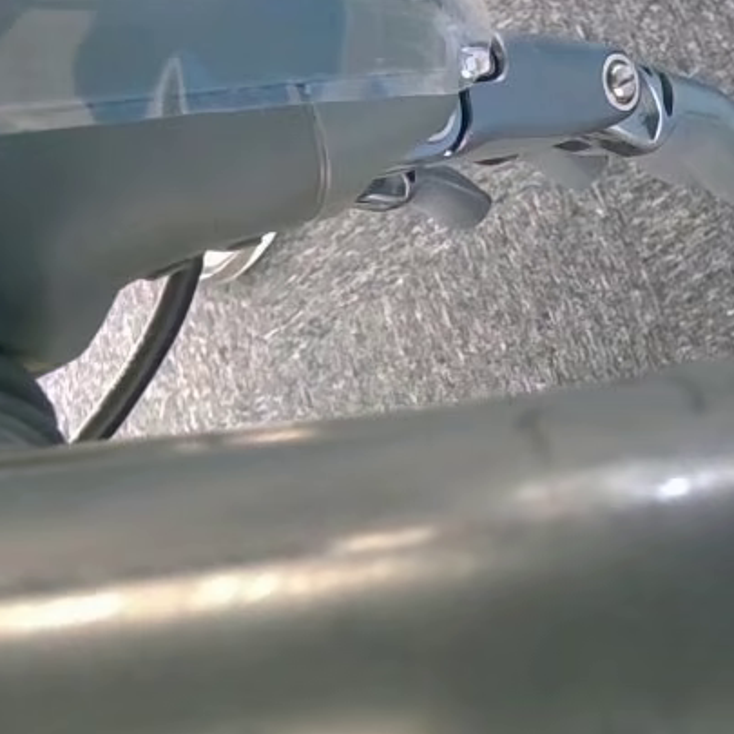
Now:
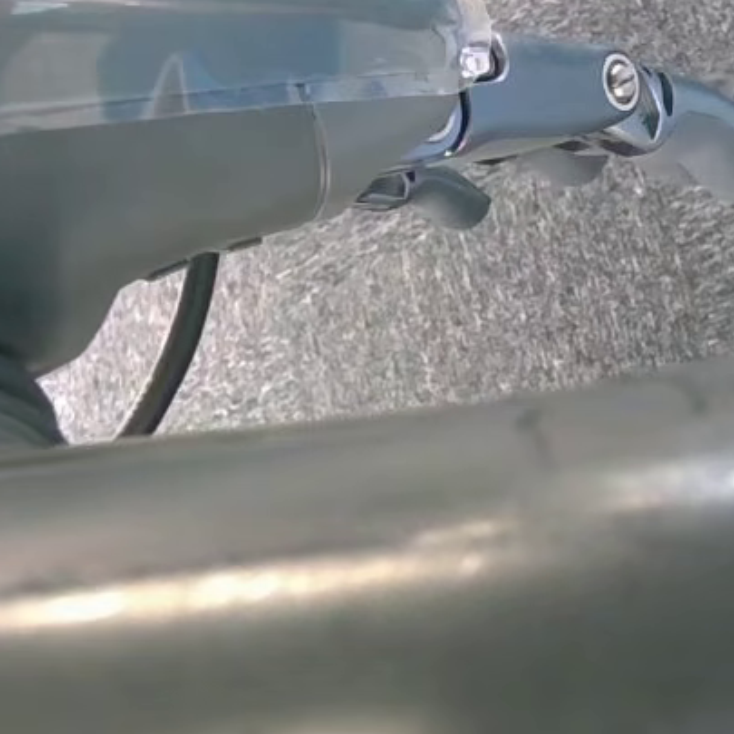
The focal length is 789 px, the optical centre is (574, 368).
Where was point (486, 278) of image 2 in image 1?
[464, 313]
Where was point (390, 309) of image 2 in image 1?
[376, 354]
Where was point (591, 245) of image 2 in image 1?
[561, 269]
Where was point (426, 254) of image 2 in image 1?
[405, 297]
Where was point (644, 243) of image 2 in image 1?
[610, 261]
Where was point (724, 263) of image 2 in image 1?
[688, 271]
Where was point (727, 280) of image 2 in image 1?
[693, 287]
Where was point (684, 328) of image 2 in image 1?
[657, 339]
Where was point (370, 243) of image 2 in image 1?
[351, 294]
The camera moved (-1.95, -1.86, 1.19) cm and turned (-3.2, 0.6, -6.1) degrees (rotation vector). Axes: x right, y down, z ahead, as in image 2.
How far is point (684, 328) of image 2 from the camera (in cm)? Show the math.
Match in image 1: (657, 339)
Lens distortion: small
Corrected for the turn = (657, 339) rotated by (3.2, -0.6, 6.1) degrees = (654, 303)
Shift in x = 654 - 684 = -30 px
Pixels from centre = 654 - 574 = 80 px
Depth = (focal length × move right - pixels from centre × move ahead) / shift = (789 × (-1.95) - 80 × 1.19) / (-30) = (-1538.55 - 95.2) / (-30) = -1633.75 / (-30) = 54.5 cm
